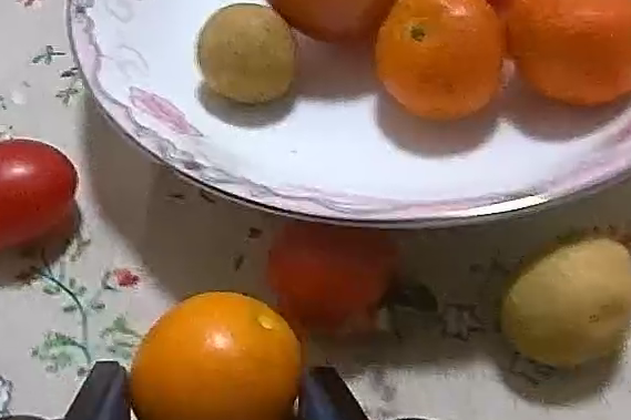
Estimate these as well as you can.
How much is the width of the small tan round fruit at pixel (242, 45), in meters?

My estimate is 0.024 meters.

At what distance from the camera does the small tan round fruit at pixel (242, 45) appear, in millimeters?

It's roughly 197 millimeters from the lens.

